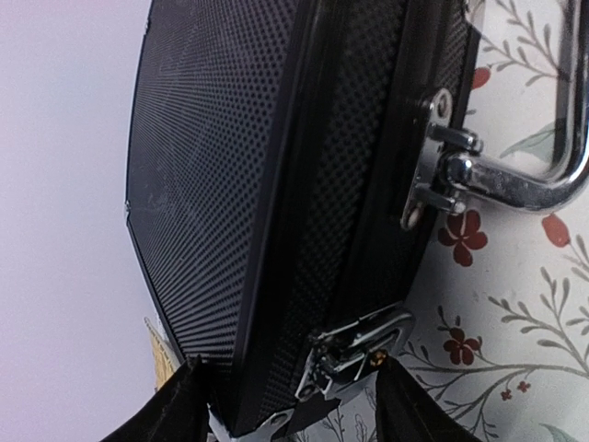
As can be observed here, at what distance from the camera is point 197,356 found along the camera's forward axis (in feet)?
0.294

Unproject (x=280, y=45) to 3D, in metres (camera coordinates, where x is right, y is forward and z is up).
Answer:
(-0.002, 0.053, 0.032)

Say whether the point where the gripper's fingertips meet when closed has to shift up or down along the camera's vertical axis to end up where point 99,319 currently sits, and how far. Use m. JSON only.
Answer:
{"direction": "down", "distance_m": 0.117}

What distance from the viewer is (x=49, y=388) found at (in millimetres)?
384

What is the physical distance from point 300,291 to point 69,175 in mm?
449

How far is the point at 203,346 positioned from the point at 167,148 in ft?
0.245

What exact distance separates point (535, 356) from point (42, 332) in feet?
1.915

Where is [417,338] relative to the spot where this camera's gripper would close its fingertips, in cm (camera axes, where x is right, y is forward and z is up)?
(4.3, 0.4, 1.0)

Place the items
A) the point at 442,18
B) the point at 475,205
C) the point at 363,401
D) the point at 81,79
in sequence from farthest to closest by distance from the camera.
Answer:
the point at 81,79 > the point at 363,401 > the point at 475,205 > the point at 442,18

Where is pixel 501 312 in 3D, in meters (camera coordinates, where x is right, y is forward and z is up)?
(0.061, 0.074, -0.028)

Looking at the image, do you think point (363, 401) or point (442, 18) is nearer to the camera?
point (442, 18)

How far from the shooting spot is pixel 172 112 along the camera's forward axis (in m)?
0.110

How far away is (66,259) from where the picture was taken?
388mm

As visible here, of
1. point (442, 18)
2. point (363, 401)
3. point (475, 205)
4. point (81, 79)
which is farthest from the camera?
point (81, 79)

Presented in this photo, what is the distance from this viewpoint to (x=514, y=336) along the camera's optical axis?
7.0cm

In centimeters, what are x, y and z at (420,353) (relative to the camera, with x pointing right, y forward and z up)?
(4.5, 9.6, -4.8)

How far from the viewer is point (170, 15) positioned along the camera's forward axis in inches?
4.89

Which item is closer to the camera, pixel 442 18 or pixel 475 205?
pixel 442 18

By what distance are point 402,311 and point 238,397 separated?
5.5 centimetres

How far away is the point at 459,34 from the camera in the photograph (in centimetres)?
6.6

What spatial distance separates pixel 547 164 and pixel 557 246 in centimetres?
2.2

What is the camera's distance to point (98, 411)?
0.444 m

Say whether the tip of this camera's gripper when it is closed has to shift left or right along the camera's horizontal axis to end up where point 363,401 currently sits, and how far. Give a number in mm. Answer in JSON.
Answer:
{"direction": "right", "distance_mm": 31}

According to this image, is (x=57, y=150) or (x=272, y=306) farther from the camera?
(x=57, y=150)

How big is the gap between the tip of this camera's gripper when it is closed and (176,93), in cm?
10.9

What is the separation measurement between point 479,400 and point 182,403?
0.296ft

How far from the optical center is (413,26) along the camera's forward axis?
0.181 ft
